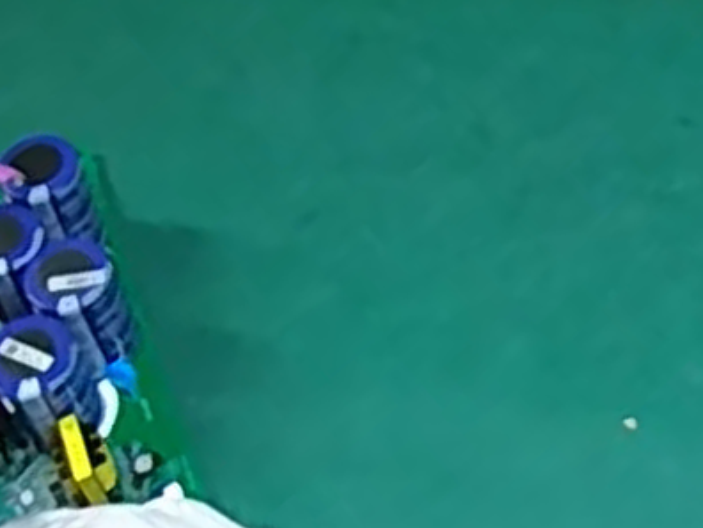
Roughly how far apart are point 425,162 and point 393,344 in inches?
3.44

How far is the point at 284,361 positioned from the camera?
0.465 metres

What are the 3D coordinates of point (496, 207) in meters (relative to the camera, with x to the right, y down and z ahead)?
(0.061, -0.024, 0.497)

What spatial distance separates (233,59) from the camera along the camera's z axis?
54.5 cm

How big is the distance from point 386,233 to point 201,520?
0.158 m

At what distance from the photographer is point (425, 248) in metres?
0.490

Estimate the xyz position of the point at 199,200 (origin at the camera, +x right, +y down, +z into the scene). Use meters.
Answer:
(-0.063, -0.028, 0.510)

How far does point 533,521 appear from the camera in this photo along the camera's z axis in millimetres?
429

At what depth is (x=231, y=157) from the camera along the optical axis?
0.524m

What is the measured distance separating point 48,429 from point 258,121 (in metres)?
0.177

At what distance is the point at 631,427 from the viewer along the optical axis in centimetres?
44.4

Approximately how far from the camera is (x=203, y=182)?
0.516 metres

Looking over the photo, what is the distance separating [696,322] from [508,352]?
7.7cm

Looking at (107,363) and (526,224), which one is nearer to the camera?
(107,363)

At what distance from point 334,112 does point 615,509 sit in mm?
209

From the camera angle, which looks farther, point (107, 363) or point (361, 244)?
point (361, 244)

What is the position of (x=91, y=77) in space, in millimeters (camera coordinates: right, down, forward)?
(-117, -85, 548)

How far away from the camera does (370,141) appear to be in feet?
1.706

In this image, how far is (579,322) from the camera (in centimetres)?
46.8

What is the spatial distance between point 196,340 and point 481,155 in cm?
14.3
